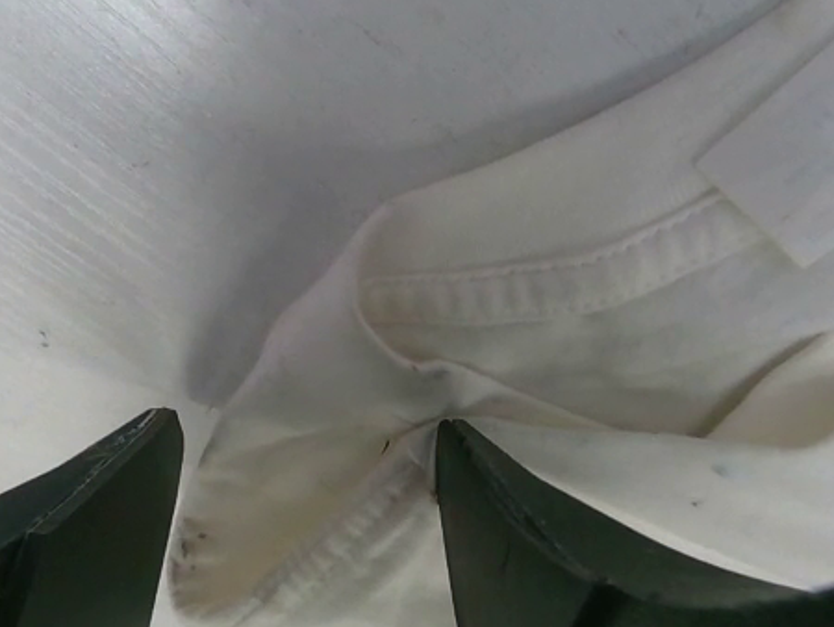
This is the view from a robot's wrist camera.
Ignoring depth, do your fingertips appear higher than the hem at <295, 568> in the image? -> Yep
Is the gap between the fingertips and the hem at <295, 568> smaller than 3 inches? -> Yep
